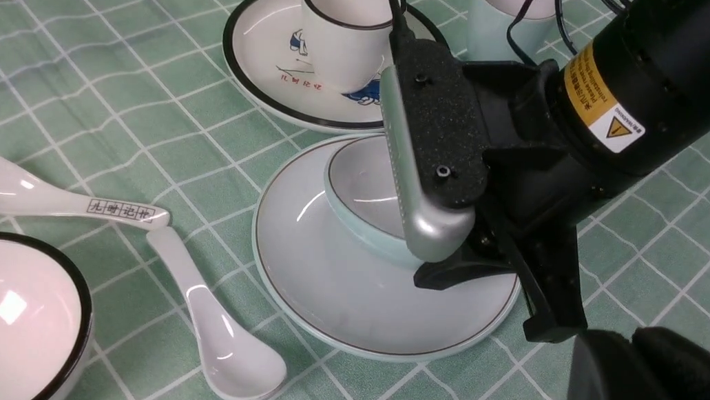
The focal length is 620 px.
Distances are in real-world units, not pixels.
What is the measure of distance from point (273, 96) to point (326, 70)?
4.7cm

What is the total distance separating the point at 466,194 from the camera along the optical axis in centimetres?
22.5

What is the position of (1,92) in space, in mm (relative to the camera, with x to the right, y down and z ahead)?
(-258, -78, 471)

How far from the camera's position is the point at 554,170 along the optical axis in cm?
25.3

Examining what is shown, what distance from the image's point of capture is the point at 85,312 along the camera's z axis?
319 mm

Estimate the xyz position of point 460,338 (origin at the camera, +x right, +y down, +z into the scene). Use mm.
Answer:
(65, 85, 377)

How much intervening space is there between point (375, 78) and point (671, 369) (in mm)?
448

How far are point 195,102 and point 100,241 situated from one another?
14.0 centimetres

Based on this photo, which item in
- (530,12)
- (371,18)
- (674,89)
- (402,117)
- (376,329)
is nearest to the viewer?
(674,89)

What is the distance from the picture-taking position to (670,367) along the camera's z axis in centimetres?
9.6

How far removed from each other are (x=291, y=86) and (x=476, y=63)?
260 mm

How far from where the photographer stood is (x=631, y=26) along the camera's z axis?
22.2 centimetres

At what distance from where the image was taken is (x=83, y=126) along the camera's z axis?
460 mm

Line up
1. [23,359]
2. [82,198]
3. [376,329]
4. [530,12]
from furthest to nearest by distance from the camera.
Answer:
[530,12], [82,198], [376,329], [23,359]

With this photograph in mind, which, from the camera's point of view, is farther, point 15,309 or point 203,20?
point 203,20

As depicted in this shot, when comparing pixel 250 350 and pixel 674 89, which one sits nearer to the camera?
pixel 674 89

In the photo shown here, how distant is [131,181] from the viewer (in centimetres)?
43.7

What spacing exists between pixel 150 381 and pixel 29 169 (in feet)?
0.587

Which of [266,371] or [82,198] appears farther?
[82,198]

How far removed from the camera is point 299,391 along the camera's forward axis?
360mm

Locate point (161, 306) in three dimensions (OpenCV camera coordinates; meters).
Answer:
(-0.117, 0.065, 0.383)

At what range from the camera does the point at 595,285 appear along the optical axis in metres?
0.435

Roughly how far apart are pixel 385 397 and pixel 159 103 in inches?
11.01
